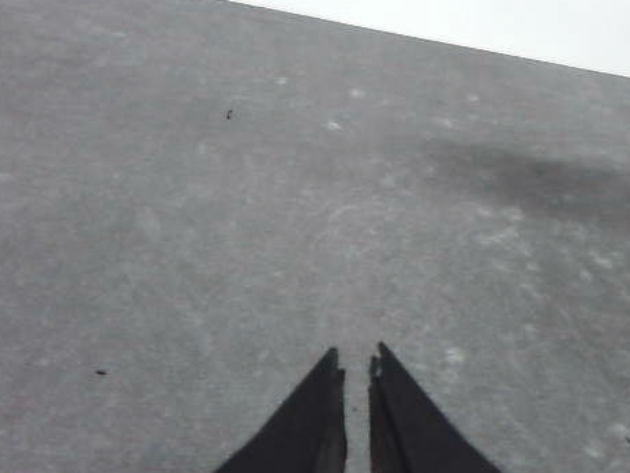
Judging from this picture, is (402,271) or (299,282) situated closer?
(299,282)

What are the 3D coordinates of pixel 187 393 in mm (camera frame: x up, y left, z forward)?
(-62, 50, 252)

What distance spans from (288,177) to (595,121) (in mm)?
337

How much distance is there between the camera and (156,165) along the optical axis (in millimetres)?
386

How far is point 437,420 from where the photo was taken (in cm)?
9.5

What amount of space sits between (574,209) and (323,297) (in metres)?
0.217

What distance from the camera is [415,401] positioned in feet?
0.332

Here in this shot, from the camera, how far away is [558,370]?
0.293 meters

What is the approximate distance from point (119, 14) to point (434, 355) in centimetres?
47.2

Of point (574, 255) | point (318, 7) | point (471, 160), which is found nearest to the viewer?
point (574, 255)

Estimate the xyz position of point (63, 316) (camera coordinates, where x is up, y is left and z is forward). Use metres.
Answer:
(-0.034, 0.107, 0.276)

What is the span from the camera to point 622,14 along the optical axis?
664 mm

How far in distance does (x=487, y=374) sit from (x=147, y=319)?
155 mm

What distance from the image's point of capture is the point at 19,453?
22.2 cm

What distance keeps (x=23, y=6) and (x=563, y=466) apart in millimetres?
571

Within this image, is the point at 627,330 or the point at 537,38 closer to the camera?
the point at 627,330

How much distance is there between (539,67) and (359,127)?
0.317m

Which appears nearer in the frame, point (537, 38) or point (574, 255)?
point (574, 255)

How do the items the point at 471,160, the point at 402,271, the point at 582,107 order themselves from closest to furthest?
the point at 402,271 → the point at 471,160 → the point at 582,107

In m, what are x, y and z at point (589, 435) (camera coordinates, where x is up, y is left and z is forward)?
(-0.086, -0.118, 0.263)

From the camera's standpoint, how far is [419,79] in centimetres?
59.0

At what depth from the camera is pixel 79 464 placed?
0.222m

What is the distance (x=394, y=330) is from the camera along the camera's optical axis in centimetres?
29.8
